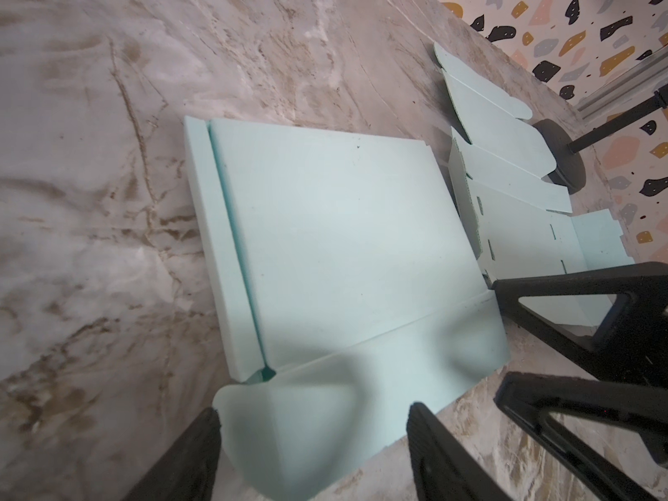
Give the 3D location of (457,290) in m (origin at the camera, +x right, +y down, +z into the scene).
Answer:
(0.068, 0.022, 0.163)

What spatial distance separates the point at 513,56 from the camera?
1.857ft

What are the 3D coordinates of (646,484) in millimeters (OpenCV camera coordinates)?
(314, 221, 300)

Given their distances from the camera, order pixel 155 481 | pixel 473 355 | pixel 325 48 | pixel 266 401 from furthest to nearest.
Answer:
pixel 325 48 > pixel 473 355 > pixel 266 401 > pixel 155 481

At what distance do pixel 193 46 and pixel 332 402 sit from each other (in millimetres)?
206

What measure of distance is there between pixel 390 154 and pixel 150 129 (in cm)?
13.5

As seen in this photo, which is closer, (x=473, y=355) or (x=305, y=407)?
(x=305, y=407)

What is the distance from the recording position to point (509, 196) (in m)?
0.34

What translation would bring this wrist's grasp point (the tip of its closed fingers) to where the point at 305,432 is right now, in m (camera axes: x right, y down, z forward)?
(-0.002, 0.003, 0.002)

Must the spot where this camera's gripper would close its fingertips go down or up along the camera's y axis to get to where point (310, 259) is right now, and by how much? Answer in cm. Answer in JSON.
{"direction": "up", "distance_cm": 5.1}

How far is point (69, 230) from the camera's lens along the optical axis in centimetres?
11.2

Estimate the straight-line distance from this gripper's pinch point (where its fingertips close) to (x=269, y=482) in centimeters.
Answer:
2.1

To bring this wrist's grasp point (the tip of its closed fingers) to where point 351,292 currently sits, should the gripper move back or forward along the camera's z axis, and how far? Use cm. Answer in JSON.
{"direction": "forward", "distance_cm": 3.1}

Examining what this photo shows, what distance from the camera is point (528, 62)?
58.2 cm

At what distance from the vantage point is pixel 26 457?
0.09 metres

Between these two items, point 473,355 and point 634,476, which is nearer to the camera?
point 473,355

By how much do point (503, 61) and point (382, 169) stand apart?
0.48 meters

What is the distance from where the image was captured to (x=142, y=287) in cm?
11.9

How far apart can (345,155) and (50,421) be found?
6.40 inches

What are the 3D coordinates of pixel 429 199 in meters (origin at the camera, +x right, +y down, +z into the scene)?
(0.058, -0.028, 0.180)

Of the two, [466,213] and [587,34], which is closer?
[466,213]

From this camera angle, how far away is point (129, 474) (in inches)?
3.82

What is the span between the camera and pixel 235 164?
11.5 centimetres

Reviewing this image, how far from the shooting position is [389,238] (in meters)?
0.15

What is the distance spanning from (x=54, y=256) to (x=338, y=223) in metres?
0.12

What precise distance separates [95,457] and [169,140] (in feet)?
0.45

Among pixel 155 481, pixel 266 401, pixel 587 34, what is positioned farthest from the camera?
pixel 587 34
